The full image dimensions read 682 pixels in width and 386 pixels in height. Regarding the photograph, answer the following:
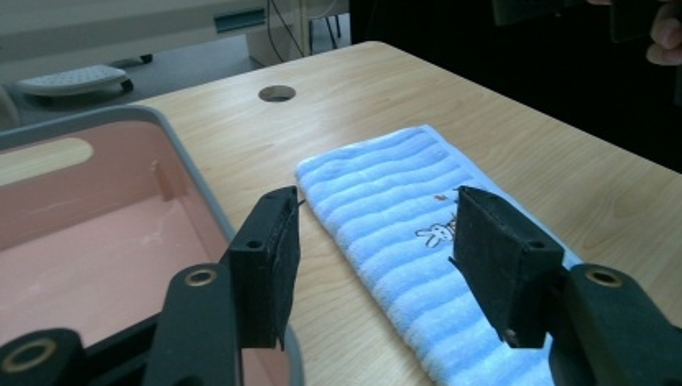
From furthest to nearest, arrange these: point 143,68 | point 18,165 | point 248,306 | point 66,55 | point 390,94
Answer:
point 143,68, point 66,55, point 390,94, point 18,165, point 248,306

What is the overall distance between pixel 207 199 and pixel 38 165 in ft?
0.550

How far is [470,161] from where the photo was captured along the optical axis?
33.8 cm

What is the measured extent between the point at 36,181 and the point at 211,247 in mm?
146

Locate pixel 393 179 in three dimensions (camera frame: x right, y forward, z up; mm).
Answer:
(47, 322, 12)

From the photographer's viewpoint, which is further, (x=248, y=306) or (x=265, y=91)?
(x=265, y=91)

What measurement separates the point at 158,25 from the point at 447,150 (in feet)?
4.198

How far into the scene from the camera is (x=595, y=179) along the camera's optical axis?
35.2 centimetres

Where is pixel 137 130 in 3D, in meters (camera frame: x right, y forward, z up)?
(-0.158, 0.274, 0.048)

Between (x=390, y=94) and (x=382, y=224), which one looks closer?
(x=382, y=224)

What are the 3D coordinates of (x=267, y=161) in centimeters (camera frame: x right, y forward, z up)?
(-7.6, 36.5, 3.2)

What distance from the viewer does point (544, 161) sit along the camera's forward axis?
0.372m

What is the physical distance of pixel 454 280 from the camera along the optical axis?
9.64 inches

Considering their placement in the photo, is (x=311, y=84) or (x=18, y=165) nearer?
(x=18, y=165)

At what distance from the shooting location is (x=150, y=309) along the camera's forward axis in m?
0.238

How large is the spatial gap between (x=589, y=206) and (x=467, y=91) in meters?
0.232

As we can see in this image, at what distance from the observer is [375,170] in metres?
0.333

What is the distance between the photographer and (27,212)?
26.7 cm

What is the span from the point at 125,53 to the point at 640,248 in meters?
1.464

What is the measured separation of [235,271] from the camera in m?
0.071

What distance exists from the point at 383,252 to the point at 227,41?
223.5 cm

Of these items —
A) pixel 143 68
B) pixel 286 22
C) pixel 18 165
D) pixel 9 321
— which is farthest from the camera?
pixel 143 68

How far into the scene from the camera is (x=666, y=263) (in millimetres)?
276
